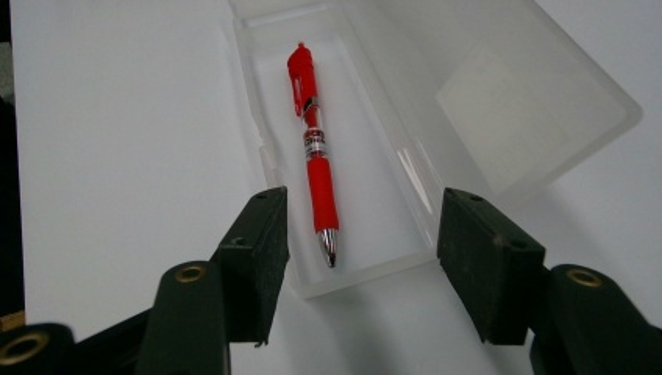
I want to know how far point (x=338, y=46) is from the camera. 22.8 centimeters
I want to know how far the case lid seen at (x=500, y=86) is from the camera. 12.3 centimeters
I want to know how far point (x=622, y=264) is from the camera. 14.8 centimeters
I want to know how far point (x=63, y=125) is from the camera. 20.9 centimeters
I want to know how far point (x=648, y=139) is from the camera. 17.8 centimeters
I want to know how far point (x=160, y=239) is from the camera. 16.8 centimeters
